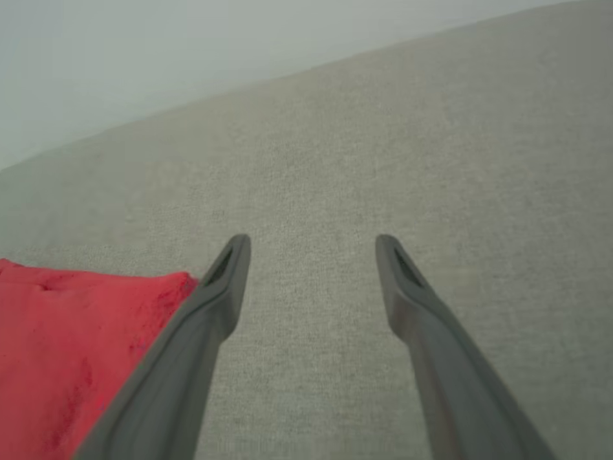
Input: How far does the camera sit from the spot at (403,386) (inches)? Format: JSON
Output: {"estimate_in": 6.5}
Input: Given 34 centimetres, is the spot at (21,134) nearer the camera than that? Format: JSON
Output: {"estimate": false}
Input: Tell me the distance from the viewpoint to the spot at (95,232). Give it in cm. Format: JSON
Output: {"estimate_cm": 31.5}
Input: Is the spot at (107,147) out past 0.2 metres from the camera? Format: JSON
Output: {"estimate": true}
